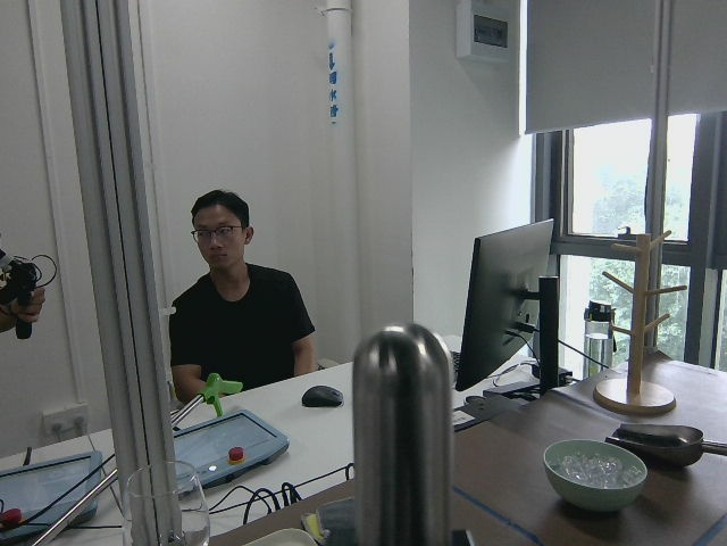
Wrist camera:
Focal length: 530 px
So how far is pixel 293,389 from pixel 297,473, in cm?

45.4 centimeters

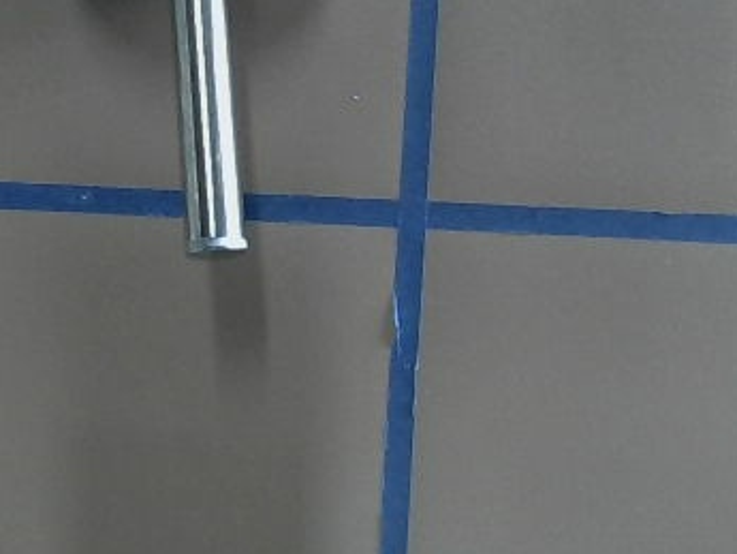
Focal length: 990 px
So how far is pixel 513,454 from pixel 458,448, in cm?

2.0 centimeters

